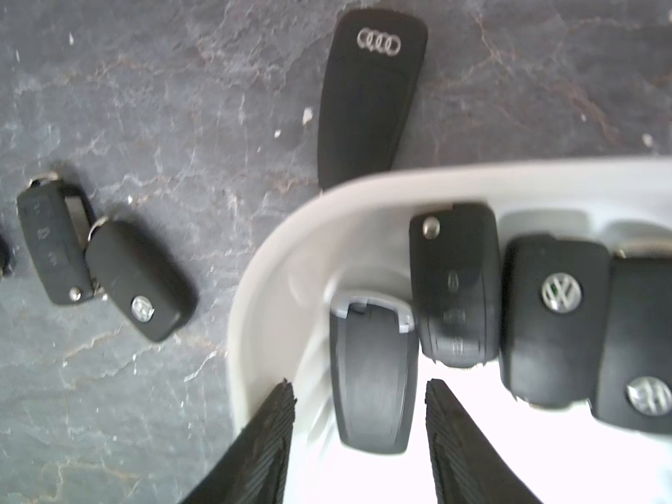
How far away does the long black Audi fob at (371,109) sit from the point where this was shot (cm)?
Approx. 10.2 centimetres.

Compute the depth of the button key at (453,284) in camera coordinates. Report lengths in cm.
Approx. 10.5 centimetres.

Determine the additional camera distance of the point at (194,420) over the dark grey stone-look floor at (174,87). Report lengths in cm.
Approx. 4.8 centimetres.

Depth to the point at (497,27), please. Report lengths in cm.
Approx. 9.9 centimetres.

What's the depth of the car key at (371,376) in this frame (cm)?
Approx. 12.3 centimetres.

